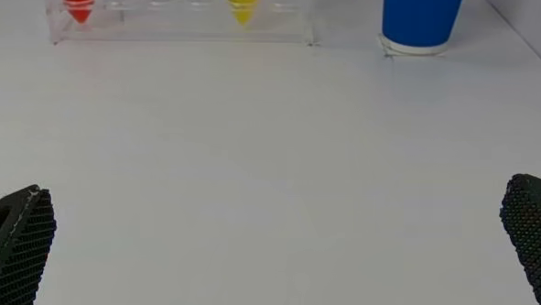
**Where along the depth axis is point (448, 55), counting from the camera?**
Point (448, 55) appears at a camera distance of 545 millimeters.

**What is the distance between the camera and point (254, 18)?**
The camera sees point (254, 18) at a depth of 561 millimeters.

**Which is the more distant of point (81, 285) and point (233, 209)?**
Measured from the camera, the farther of point (81, 285) and point (233, 209) is point (233, 209).

**Guess how far point (276, 284) is from the lens.**
Looking through the camera, point (276, 284) is about 295 millimeters away.

**Let me know the depth of point (35, 33).**
From where the picture was taken, point (35, 33) is about 559 millimeters away.

